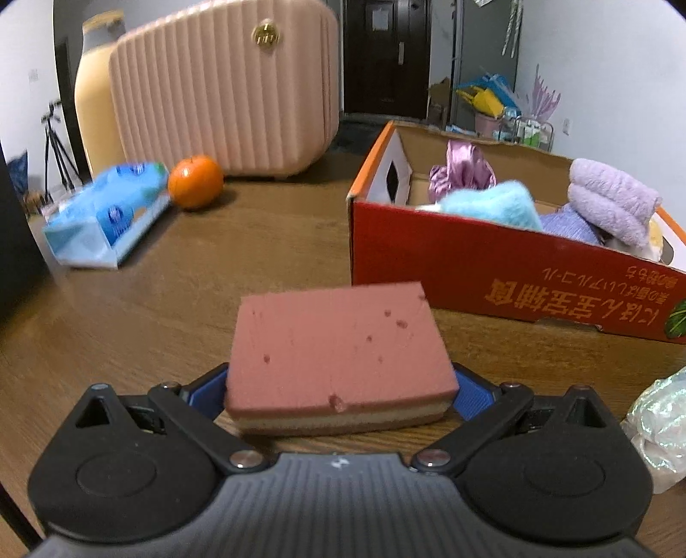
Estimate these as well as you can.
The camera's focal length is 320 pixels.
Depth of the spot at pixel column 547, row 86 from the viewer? 142.4 cm
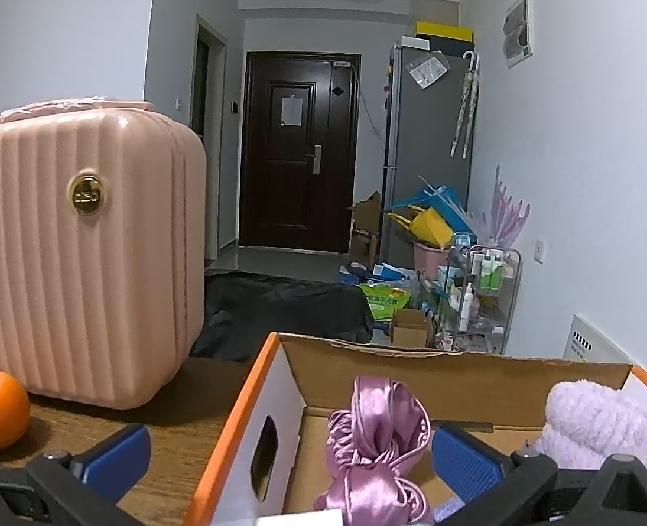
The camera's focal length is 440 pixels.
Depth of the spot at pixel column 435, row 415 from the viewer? 34.5 cm
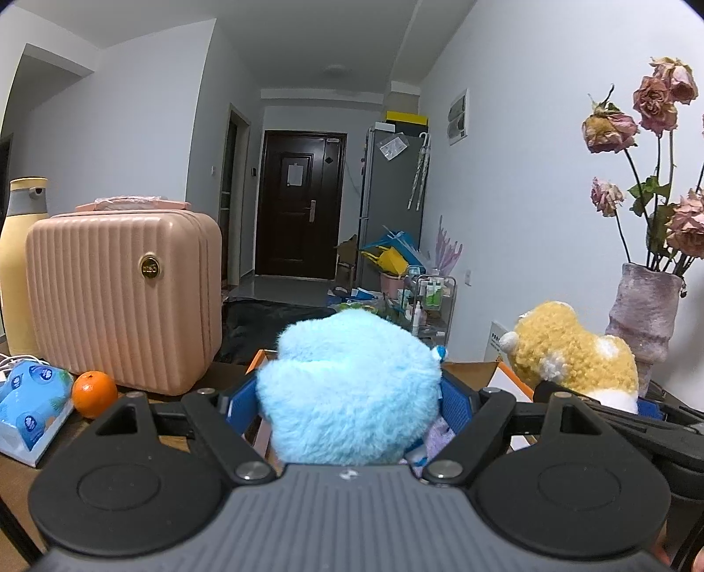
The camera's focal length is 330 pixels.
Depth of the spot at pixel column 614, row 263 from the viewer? 68.2 cm
